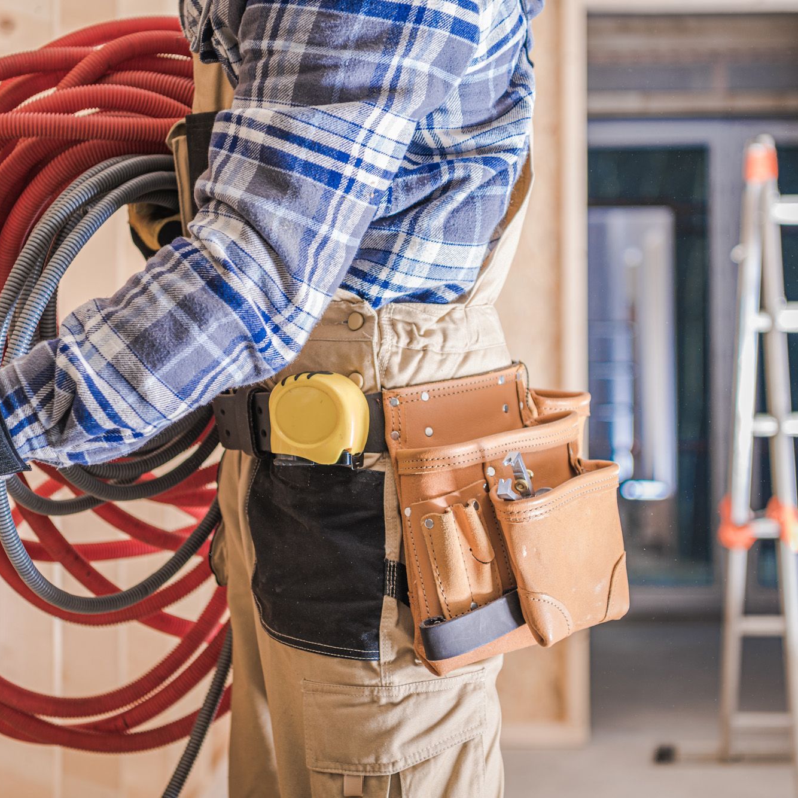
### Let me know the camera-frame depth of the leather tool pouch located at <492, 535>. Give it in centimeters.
76.1 centimeters

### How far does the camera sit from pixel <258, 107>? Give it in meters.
0.676 meters

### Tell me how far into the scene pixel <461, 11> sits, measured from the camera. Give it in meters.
0.672 meters

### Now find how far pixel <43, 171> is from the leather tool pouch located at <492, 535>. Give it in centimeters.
57.5 centimeters

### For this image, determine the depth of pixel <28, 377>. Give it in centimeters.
66.7 centimeters

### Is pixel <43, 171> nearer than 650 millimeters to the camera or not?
No

